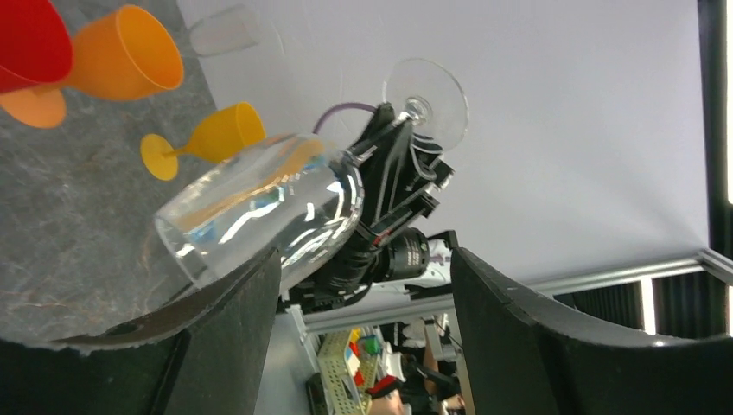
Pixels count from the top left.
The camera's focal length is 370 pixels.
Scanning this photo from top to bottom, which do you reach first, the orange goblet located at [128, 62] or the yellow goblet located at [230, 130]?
the orange goblet

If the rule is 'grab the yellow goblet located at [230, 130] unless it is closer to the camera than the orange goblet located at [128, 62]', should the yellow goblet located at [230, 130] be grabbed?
yes

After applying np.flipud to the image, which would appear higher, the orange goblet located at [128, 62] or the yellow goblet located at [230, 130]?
the yellow goblet

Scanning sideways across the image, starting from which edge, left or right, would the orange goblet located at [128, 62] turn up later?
right

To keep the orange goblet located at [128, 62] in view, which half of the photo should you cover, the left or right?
right

